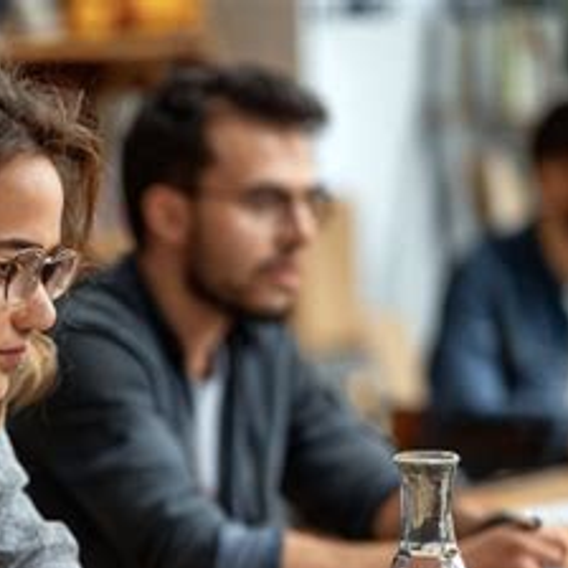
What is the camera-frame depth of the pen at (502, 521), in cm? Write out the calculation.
Edge pixels: (473, 526), (542, 523)
Real size across the view ≈ 5.0 cm
Size in the image = √((542 - 473)² + (526 - 523)²) = 69 px
Focal length ≈ 3670 px
Depth = focal length × real size / size in the image = 3670 × 5.0 / 69 = 265.9 cm
